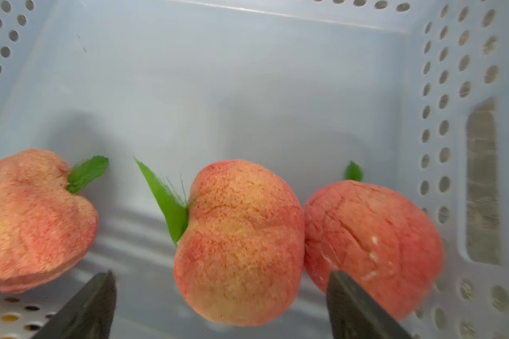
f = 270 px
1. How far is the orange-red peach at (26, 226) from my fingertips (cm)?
10.9 centimeters
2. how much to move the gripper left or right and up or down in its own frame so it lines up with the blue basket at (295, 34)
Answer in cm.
right 5.8 centimeters / up 5.4 centimeters
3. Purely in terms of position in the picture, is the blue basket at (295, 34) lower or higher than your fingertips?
higher
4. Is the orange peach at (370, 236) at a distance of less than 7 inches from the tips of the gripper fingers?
yes
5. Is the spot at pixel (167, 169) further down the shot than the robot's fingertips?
no
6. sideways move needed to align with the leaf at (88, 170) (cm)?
left 9.2 centimeters
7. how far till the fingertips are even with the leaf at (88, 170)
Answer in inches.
3.6 inches
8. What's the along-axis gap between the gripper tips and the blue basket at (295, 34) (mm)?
166 millimeters
